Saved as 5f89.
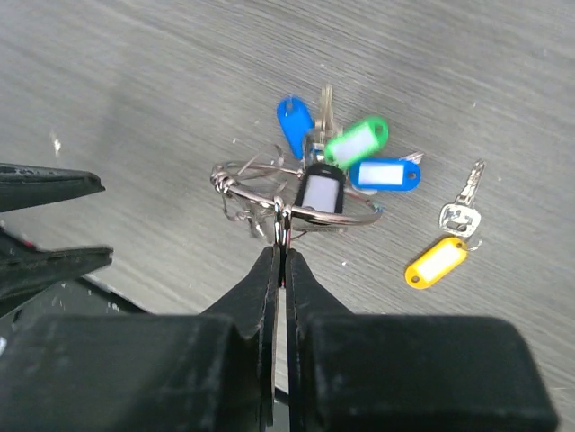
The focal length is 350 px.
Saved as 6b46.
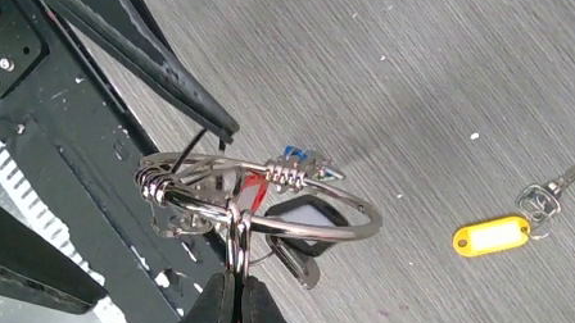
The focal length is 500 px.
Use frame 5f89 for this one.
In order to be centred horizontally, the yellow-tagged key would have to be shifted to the left.
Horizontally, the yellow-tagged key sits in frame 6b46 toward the right.
